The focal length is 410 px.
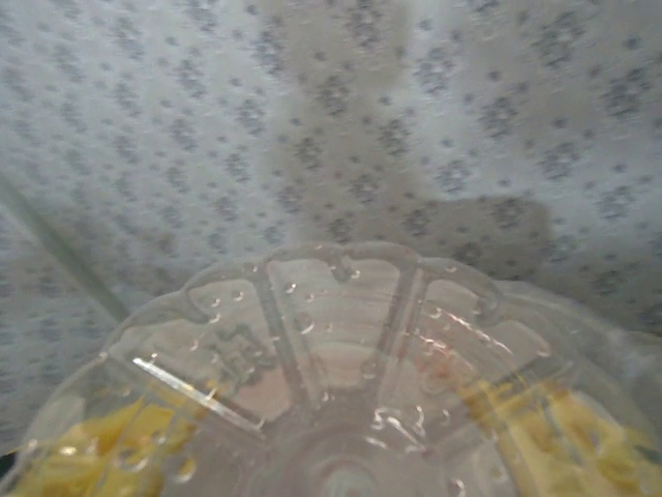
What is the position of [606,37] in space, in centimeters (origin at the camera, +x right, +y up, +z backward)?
(25.0, 19.2, -36.5)

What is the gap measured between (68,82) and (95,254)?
383 mm

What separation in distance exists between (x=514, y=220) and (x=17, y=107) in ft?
2.457

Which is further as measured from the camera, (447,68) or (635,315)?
(635,315)

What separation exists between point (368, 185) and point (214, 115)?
22.4cm

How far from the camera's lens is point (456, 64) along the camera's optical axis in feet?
1.356

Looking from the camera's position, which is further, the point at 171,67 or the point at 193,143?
the point at 193,143

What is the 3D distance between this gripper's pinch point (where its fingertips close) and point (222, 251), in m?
0.647

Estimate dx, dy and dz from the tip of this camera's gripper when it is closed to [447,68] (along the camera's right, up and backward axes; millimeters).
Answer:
(119, 223, -325)

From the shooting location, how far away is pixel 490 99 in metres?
0.426

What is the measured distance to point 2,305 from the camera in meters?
0.729

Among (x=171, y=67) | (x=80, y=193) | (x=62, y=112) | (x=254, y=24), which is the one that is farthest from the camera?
(x=80, y=193)

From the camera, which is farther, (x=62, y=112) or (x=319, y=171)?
(x=62, y=112)

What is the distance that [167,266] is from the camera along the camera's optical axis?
31.00 inches

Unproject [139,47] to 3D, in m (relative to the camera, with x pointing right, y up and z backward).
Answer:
(-0.240, 0.250, -0.496)

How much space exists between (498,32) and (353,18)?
14.4 centimetres

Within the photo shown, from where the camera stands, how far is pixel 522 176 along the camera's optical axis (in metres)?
0.472

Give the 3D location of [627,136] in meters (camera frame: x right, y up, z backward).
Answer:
(0.304, 0.116, -0.412)

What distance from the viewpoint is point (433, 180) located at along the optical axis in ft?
1.666

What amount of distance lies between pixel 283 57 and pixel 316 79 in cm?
4.3

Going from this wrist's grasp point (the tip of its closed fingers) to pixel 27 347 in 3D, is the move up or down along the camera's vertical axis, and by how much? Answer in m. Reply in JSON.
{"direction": "down", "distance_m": 0.152}

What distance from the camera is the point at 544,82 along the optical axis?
1.316ft

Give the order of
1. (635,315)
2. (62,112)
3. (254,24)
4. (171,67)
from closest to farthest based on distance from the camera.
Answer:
1. (254,24)
2. (171,67)
3. (635,315)
4. (62,112)

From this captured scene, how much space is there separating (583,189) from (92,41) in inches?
24.78

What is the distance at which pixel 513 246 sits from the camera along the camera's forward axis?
1.770ft

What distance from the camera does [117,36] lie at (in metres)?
0.496

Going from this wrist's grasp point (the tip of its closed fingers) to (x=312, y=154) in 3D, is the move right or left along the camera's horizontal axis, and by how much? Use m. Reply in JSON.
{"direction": "left", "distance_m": 0.027}
